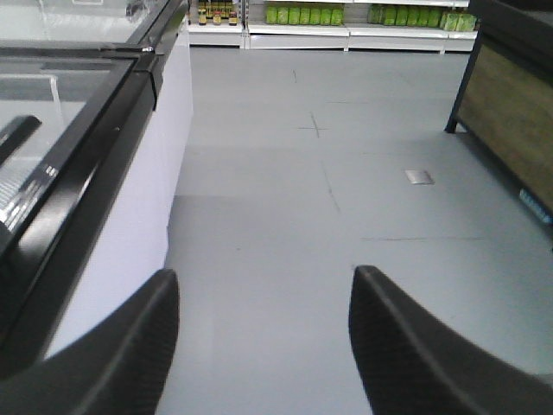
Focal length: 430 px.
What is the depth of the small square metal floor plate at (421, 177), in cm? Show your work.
Actual size: about 11.9 cm
Endpoints: (407, 177), (430, 177)
Apparent size = 430 - 407 = 23 px
Depth = focal length * actual size / apparent size = 430 * 11.9 / 23 = 222.5 cm
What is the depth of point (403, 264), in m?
1.609
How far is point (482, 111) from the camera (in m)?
2.229
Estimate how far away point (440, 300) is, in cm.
147.9
